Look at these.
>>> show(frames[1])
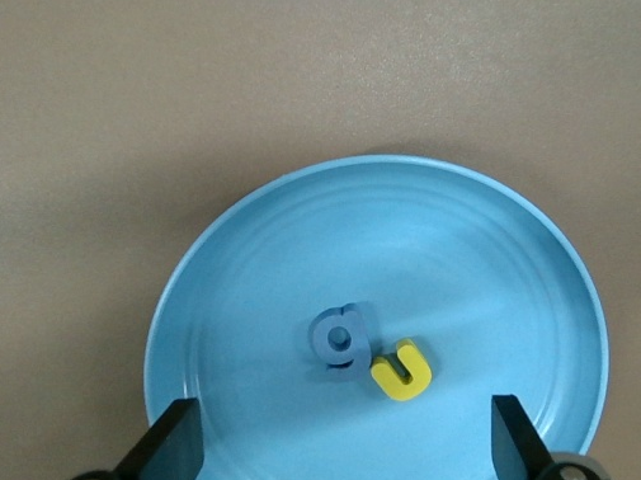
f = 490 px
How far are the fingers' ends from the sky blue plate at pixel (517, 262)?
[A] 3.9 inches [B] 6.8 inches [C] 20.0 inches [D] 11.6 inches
A
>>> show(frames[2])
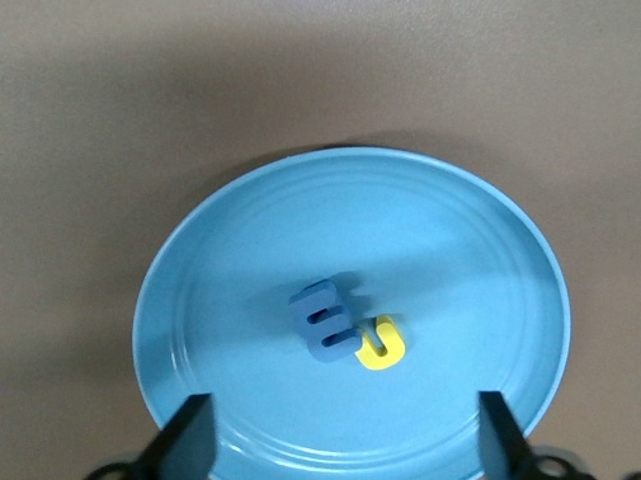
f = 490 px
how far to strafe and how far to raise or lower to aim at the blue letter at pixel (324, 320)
left by 0.5 inches; up by 0.4 inches
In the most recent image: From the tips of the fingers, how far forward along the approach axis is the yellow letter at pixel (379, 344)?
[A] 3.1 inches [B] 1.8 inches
A
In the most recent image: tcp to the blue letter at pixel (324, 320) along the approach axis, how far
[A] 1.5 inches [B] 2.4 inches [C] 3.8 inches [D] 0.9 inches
B
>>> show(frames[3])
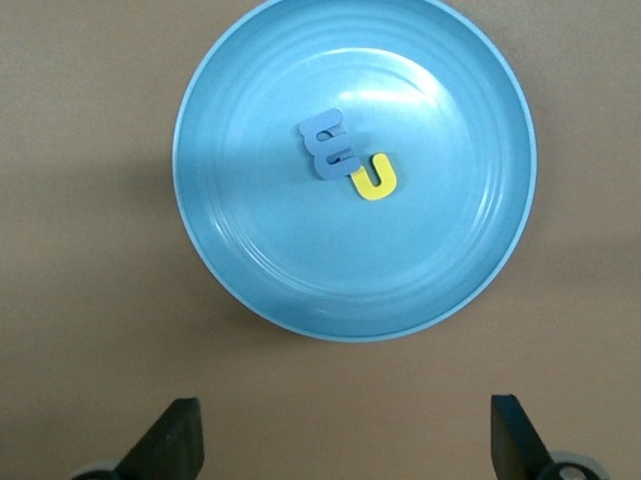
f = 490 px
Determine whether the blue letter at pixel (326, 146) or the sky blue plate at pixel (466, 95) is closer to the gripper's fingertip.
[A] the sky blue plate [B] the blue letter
B
